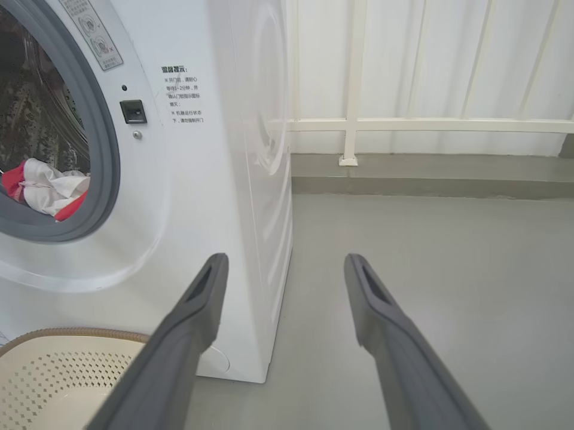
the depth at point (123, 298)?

38.9 cm or so.

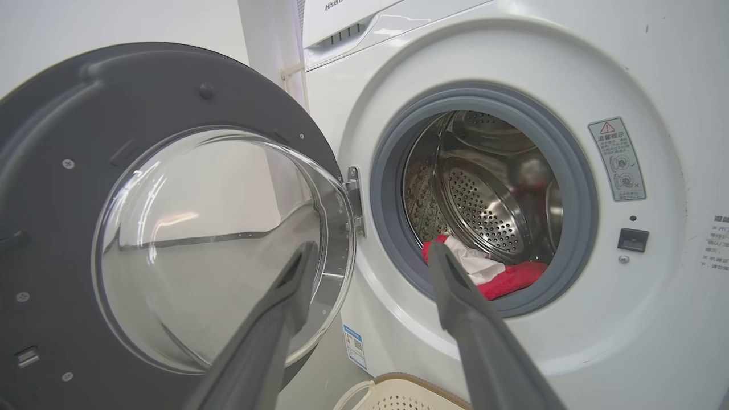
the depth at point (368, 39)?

39.4 cm or so.

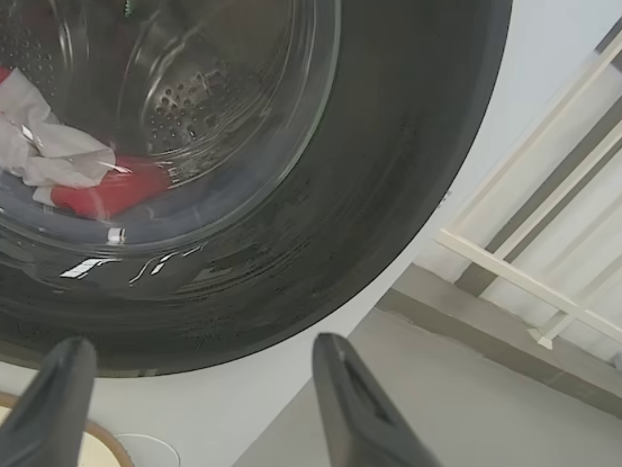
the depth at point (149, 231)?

41.1 cm or so.

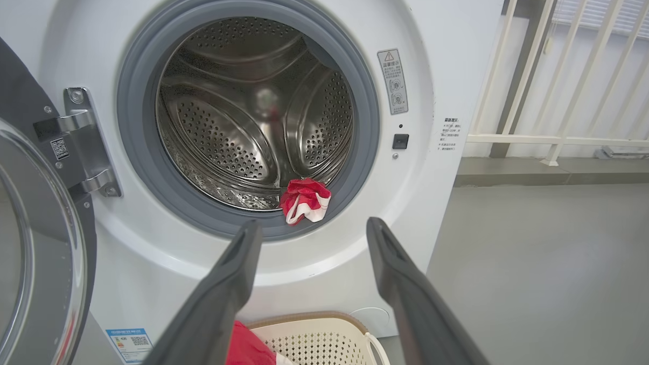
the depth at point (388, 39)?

30.2 cm or so.

